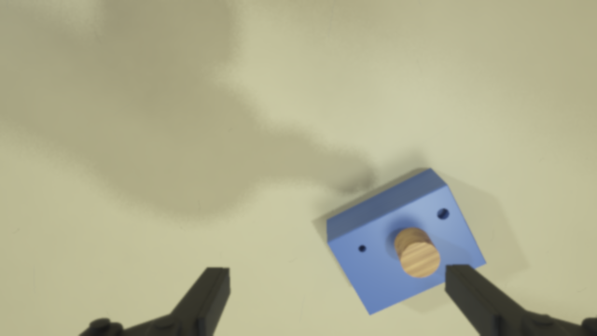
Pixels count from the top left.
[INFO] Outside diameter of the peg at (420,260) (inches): 0.7
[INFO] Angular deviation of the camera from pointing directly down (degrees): 15
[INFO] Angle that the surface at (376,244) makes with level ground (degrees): 0
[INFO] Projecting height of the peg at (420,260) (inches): 0.7
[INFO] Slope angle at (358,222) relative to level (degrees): 89
